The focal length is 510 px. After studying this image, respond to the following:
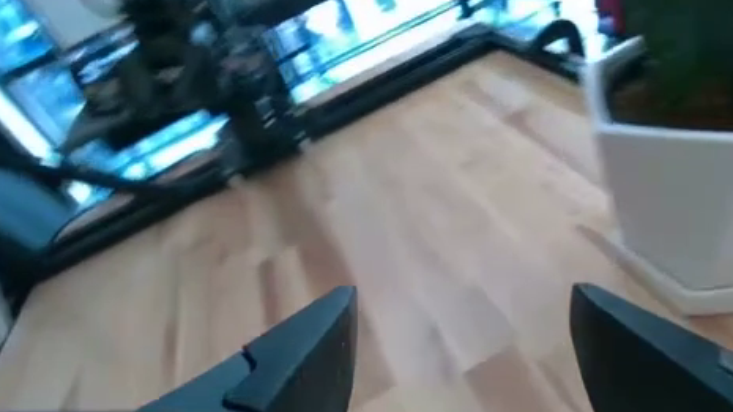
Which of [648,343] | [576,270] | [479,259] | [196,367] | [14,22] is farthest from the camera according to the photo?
[14,22]

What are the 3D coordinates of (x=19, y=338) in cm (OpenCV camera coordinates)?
(-40.5, 15.6, 63.8)

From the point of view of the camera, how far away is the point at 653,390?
7.0 centimetres

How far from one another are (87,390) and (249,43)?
14.79 inches

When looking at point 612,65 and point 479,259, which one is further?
point 479,259

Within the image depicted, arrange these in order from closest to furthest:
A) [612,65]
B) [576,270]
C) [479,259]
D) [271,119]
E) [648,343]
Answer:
[648,343], [612,65], [576,270], [479,259], [271,119]

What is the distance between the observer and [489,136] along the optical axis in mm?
564

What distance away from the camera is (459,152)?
564mm

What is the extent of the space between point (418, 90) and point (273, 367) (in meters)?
0.714

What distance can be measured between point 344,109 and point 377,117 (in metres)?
0.058

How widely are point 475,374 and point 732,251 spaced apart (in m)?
0.170

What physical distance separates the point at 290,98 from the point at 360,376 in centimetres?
46.9

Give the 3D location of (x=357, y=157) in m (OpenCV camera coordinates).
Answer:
(-0.010, -0.062, 0.656)

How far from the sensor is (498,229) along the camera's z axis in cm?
43.4

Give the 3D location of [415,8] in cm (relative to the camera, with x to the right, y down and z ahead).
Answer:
(30.7, -120.9, 314.6)

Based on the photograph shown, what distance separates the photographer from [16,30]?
2.995 meters

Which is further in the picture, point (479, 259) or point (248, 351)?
point (479, 259)

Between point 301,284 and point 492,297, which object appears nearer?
point 492,297

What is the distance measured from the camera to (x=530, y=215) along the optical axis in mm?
430

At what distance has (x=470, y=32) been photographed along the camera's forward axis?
0.812 m

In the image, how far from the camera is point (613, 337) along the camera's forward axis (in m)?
0.081

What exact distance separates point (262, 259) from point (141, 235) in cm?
26.6

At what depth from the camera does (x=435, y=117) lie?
2.156 ft
